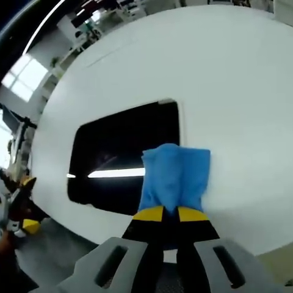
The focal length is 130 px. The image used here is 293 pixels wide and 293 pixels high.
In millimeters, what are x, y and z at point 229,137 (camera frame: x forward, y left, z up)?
(129, -97, 11)

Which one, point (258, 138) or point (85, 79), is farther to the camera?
point (85, 79)

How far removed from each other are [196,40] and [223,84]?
182 millimetres

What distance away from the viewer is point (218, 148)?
0.433 ft

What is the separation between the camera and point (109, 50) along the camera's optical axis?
0.432m

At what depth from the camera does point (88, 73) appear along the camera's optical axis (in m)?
0.408

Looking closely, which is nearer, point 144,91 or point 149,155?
point 149,155

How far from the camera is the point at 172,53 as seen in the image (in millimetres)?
231

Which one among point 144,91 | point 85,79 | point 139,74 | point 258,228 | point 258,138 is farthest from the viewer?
point 85,79

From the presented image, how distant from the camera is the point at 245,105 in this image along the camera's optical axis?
13.0 centimetres

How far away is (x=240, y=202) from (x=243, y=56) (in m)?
0.263

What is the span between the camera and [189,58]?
0.204m

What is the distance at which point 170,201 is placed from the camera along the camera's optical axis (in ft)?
0.338

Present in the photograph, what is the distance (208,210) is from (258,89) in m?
0.188

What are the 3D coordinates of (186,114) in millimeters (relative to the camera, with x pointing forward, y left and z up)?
(164, -54, 44)

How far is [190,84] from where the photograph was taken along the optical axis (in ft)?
0.588

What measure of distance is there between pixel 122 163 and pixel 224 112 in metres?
0.155
